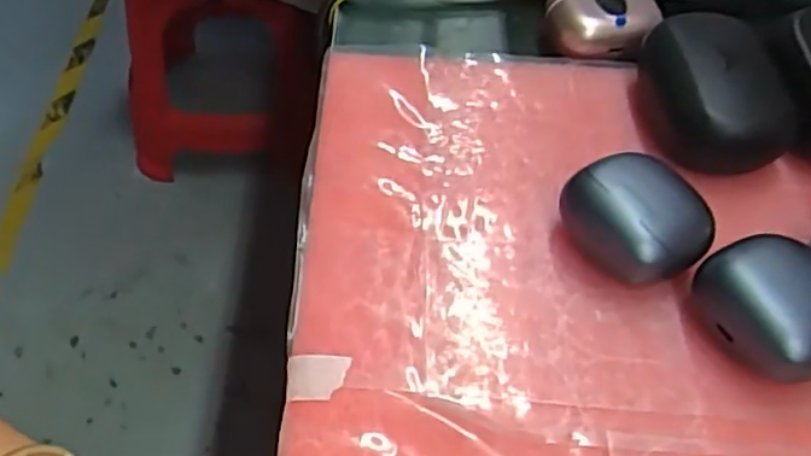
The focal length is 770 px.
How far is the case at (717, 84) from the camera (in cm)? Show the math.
Opposite edges: (637, 105), (797, 106)
Real size ≈ 7.4 cm
Apparent size = √((797 - 637)² + (106 - 105)²) = 160 px
Depth = focal length × real size / apparent size = 770 × 7.4 / 160 = 35.6 cm
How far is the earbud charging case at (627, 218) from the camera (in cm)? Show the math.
Opposite edges: (561, 218), (714, 219)
Real size ≈ 6.2 cm
Apparent size = √((714 - 561)² + (219 - 218)²) = 153 px
Depth = focal length × real size / apparent size = 770 × 6.2 / 153 = 31.2 cm
